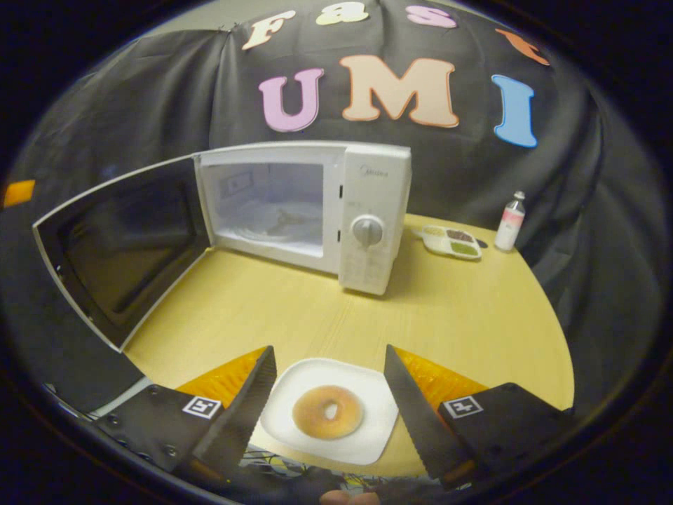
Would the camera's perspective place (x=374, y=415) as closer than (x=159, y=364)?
Yes

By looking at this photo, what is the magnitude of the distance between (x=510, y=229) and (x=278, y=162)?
596 mm

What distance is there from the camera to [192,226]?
0.42 meters

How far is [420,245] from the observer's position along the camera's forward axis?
538 mm

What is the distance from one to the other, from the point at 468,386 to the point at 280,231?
454 mm

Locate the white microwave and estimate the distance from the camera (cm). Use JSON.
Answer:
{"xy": [367, 210], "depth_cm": 29.5}

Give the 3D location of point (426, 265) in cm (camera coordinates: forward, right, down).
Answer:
(46.2, 19.6, 3.1)

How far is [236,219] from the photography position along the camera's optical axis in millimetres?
510

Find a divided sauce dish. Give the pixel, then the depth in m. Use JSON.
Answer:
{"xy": [449, 241], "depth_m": 0.534}

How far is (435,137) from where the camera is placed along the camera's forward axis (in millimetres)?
558

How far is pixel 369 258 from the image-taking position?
1.099ft

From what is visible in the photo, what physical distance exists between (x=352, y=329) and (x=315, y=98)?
80.5cm

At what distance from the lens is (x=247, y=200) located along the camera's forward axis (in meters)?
0.54

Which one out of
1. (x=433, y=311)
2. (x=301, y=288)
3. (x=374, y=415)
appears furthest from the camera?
(x=301, y=288)

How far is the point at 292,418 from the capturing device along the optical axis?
18.6 centimetres

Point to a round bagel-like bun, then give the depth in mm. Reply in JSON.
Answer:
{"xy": [327, 411], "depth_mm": 188}

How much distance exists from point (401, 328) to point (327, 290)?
14.8 centimetres

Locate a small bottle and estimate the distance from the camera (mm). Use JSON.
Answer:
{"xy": [510, 221], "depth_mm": 471}

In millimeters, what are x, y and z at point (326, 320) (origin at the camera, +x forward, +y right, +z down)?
(330, -15, 118)

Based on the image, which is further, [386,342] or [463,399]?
[386,342]

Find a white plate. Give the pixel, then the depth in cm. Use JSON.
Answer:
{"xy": [374, 393], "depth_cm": 21.8}

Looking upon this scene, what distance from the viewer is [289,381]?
9.23 inches
